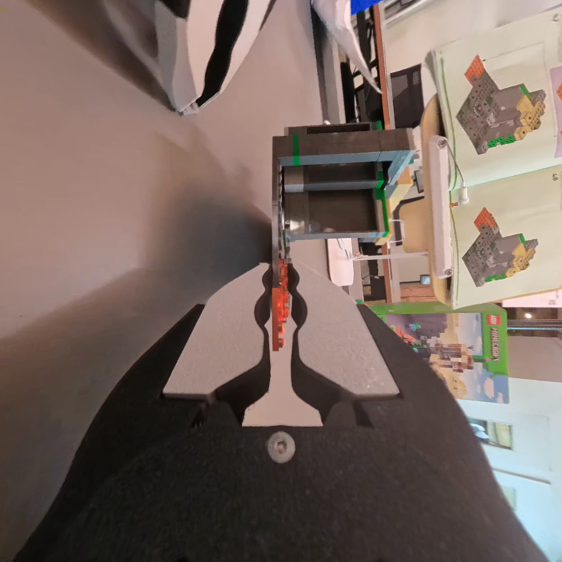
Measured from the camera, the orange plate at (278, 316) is 12cm away.
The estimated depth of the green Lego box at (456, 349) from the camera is 48cm.
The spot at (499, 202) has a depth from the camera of 35cm.
